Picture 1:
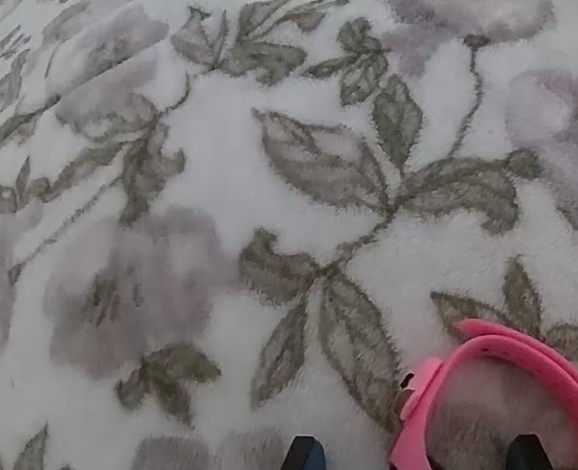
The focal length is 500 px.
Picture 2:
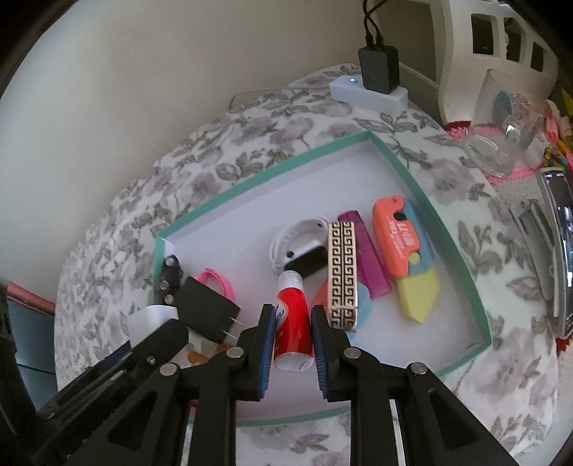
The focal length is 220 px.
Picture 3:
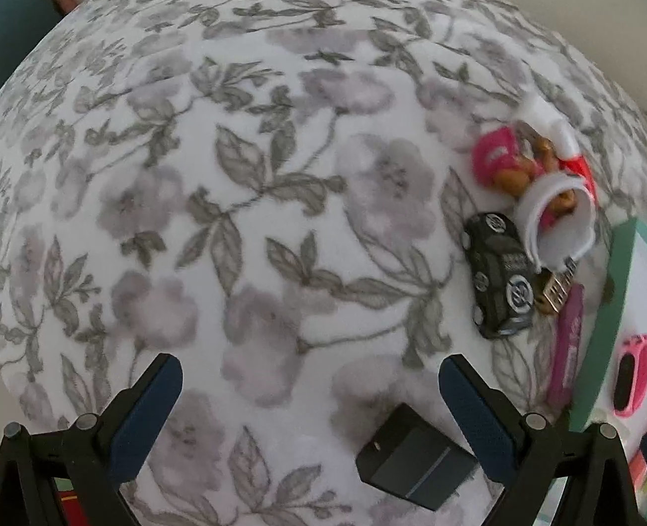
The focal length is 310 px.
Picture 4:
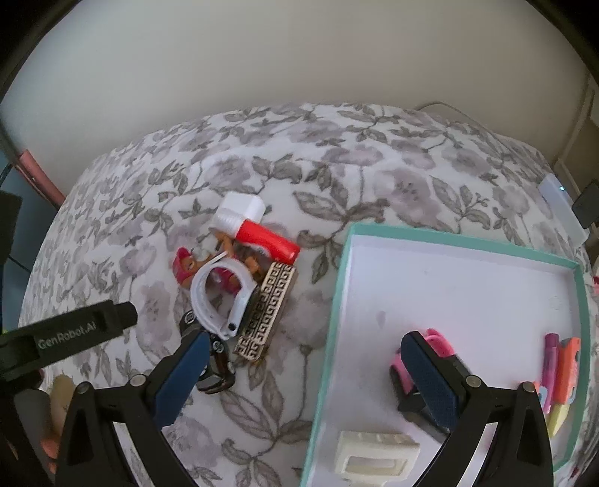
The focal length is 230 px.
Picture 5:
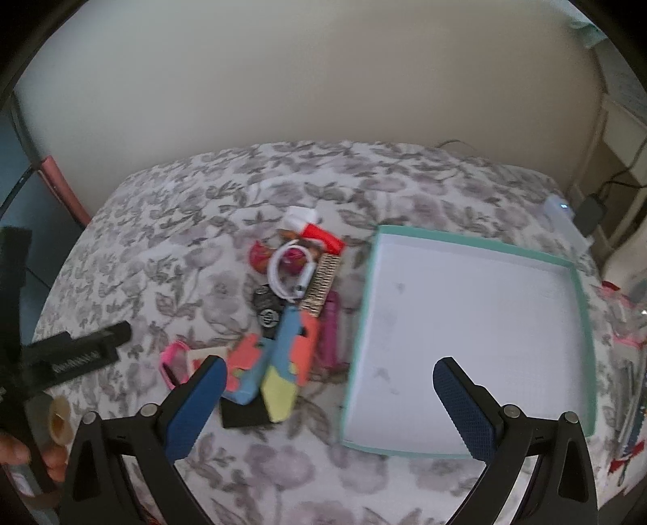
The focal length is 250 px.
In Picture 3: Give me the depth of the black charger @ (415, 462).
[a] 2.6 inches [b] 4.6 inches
[b]
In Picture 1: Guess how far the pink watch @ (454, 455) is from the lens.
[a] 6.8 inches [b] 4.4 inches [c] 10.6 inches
[b]
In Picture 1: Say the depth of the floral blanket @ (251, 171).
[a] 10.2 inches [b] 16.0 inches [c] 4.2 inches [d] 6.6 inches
[d]
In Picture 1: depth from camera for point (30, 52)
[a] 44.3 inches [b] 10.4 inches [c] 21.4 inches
[b]
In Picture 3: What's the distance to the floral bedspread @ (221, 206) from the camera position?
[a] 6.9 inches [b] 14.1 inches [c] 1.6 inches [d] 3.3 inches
[a]
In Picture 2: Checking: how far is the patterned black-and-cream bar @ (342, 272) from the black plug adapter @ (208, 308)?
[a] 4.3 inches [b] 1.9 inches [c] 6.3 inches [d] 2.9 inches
[a]
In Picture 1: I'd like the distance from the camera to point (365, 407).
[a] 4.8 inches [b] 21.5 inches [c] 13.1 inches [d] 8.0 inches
[a]
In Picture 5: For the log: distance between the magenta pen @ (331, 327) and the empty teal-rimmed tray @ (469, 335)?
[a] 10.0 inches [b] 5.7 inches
[b]
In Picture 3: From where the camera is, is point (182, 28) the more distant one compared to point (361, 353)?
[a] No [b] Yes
[b]
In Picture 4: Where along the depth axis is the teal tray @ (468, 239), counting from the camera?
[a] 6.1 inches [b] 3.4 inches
[a]
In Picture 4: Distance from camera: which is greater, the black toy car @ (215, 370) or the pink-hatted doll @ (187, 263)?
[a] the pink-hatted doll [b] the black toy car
[a]
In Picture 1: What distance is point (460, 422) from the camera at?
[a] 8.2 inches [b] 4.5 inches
[b]
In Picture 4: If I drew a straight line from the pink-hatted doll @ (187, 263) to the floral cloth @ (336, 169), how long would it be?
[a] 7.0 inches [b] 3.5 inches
[a]
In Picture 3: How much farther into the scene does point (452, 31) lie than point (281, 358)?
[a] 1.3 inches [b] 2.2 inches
[b]
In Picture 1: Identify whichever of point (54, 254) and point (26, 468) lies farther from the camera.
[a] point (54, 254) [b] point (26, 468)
[a]
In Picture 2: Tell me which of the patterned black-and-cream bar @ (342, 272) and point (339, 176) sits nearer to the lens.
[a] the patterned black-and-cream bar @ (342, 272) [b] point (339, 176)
[a]
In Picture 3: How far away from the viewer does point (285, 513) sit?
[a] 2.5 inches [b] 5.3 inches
[b]
